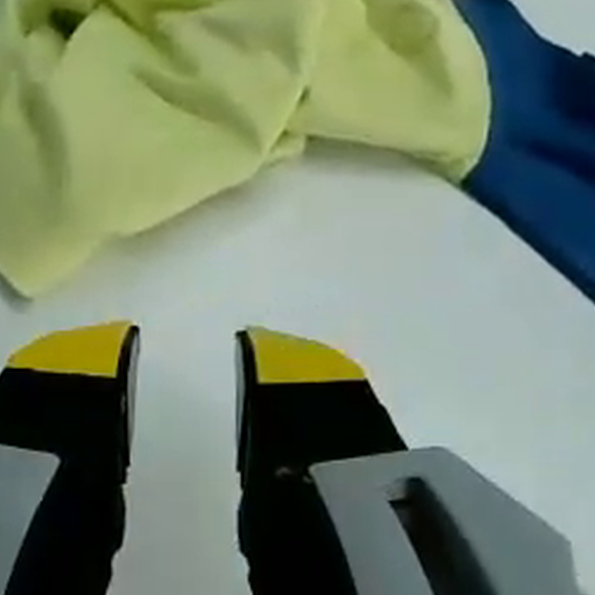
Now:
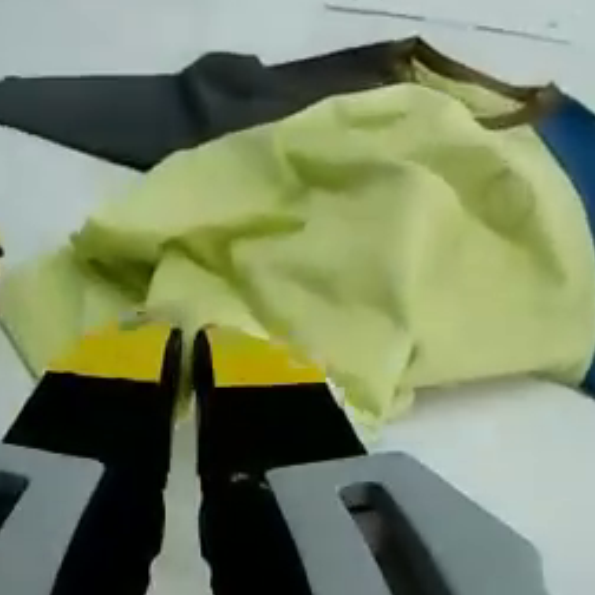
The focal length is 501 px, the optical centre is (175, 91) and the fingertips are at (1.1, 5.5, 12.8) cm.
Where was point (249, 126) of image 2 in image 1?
out of view
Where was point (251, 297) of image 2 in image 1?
[166, 48]
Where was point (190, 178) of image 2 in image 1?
out of view
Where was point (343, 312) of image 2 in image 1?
[245, 51]
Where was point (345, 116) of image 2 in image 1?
out of view
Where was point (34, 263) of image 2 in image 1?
out of view
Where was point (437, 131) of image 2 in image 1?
out of view
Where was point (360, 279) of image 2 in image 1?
[265, 37]
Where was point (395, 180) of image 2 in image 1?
out of view
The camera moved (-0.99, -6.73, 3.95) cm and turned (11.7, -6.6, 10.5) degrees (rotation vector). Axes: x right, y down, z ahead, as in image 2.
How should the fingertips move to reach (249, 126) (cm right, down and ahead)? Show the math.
In image 1: out of view, so can't triangulate
Estimated depth ≈ 35.8 cm
Right of the camera = (x - centre x) × depth / focal length = (249 - 175) × 35.8 / 501 = 5.3 cm
Down from the camera = (y - centre y) × depth / focal length = (126 - 91) × 35.8 / 501 = 2.5 cm
Offset = (right, down, depth) - fingertips = (5.3, 2.5, 35.8) - (1.1, 5.5, 12.8) = (4.2, -3.0, 23.0) cm
Between the fingers? no
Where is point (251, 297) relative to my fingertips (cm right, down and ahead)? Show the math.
In image 1: (166, 48)
Lens distortion: too large to triangulate
Estimated depth ≈ 19.6 cm
Right of the camera ≈ 3.2 cm
Down from the camera ≈ 8.6 cm
Offset = (right, down, depth) - fingertips = (3.2, 8.6, 19.6) - (1.1, 5.5, 12.8) = (2.1, 3.1, 6.8) cm
Between the fingers? no
